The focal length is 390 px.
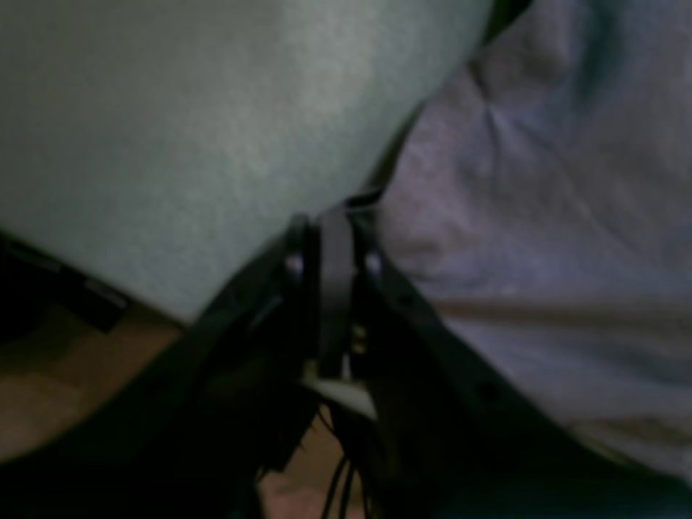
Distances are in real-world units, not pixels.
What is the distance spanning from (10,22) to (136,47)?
30mm

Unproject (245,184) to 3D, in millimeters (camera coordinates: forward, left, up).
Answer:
(106, 28, 21)

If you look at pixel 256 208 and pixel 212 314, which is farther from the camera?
pixel 256 208

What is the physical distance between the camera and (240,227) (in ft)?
0.353

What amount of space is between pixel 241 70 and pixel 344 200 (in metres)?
0.044

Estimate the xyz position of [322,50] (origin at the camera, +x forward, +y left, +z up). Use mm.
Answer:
(108, 7, 57)

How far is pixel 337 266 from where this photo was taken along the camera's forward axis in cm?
9.8

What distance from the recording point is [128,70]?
0.096m

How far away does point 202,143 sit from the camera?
10.2 cm

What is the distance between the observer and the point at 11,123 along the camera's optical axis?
9.1 cm

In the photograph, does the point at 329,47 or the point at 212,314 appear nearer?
the point at 212,314

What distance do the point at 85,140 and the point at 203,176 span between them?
0.099 ft

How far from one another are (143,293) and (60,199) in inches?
1.25

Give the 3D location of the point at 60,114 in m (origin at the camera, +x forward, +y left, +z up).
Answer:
(0.094, 0.072, 0.036)

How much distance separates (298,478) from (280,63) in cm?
92.3

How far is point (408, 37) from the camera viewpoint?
115 mm

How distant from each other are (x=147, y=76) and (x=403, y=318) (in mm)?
88

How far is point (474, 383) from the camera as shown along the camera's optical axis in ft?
0.216

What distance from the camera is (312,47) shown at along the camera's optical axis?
10.7 cm

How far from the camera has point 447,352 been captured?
72 millimetres
